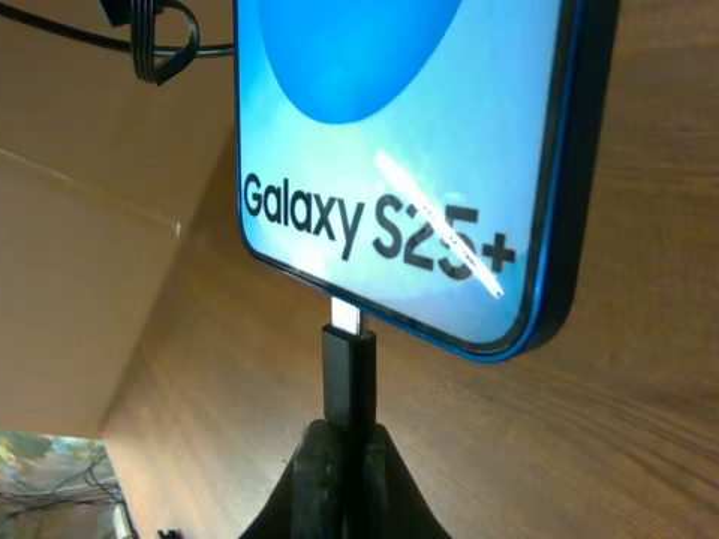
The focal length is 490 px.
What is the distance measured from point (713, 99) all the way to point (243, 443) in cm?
51.4

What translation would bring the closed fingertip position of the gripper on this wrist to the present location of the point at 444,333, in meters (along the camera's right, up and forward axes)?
(0.012, 0.026, -0.032)

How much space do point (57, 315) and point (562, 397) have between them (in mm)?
766

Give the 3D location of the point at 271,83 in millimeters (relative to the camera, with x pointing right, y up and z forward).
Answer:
(-16, 34, 88)

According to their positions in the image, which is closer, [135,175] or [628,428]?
[628,428]

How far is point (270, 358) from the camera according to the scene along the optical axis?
548 millimetres

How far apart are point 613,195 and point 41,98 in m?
0.746

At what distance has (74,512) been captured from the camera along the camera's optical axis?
2108 millimetres

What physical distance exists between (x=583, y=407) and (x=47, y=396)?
0.828m

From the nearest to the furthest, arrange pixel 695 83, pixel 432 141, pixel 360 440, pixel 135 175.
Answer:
pixel 432 141 < pixel 360 440 < pixel 695 83 < pixel 135 175

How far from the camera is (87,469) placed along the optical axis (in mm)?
2200

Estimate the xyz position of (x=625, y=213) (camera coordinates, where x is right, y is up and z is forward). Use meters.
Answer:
(0.175, 0.037, 0.320)

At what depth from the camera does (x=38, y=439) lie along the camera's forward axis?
2.156m

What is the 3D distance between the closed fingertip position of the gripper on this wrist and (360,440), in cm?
1.2

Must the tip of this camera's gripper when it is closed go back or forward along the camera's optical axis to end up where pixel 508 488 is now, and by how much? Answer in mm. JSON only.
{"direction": "forward", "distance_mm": 220}

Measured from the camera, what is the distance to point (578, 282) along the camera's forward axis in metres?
0.327

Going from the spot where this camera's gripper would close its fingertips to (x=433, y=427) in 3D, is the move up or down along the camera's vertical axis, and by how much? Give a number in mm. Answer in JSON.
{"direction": "down", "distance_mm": 85}

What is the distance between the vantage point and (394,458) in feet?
0.257

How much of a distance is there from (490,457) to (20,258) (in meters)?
0.731

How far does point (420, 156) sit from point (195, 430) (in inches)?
24.82

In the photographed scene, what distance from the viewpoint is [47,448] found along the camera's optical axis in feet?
7.116

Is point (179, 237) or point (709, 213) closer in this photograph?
point (709, 213)

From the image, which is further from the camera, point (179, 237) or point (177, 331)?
point (179, 237)

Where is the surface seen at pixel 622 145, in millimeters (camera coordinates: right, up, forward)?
(183, 86, 337)

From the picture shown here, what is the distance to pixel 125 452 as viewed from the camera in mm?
737

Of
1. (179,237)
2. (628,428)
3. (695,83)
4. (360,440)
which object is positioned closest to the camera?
(360,440)

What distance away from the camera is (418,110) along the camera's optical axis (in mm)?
63
